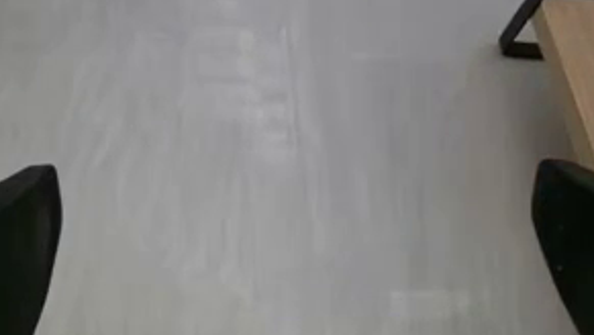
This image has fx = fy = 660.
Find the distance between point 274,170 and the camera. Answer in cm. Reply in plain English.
The estimated depth of point 274,170 from the camera is 32.5 cm.
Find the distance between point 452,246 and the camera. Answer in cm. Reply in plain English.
The estimated depth of point 452,246 from the camera is 32.4 cm.
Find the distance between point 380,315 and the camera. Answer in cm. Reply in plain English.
The estimated depth of point 380,315 from the camera is 30.0 cm.
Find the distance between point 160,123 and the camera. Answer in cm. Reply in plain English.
The estimated depth of point 160,123 from the camera is 32.4 cm.
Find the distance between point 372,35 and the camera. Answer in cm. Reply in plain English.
The estimated depth of point 372,35 from the camera is 38.0 cm.
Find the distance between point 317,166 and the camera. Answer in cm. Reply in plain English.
The estimated depth of point 317,166 from the camera is 33.0 cm.
